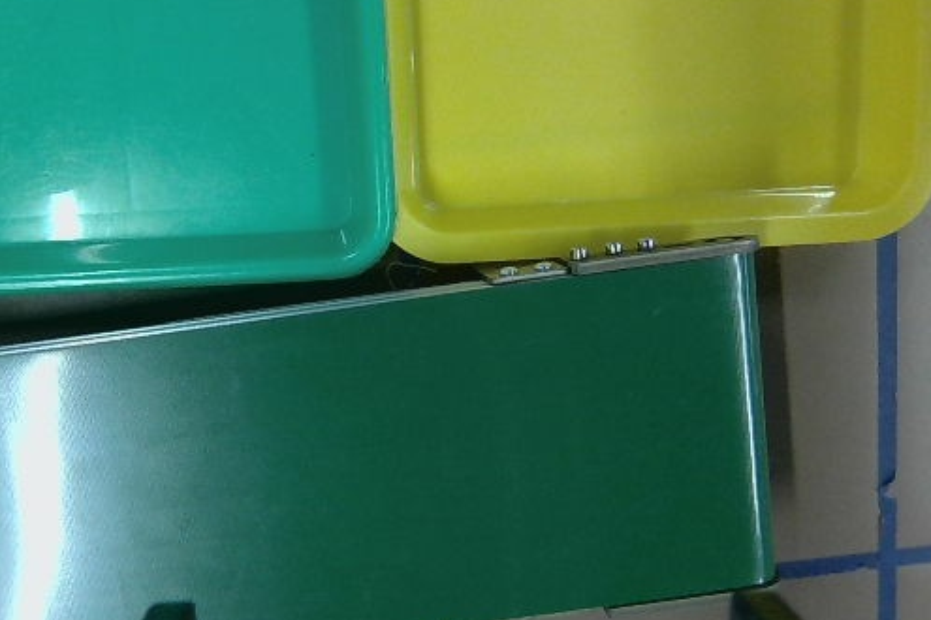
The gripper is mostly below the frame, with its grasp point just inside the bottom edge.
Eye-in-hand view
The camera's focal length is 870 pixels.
fingertip offset to the green tray seen at column 102, row 62 - Left by 0.149 m; up by 0.142 m; forward by 0.266 m.
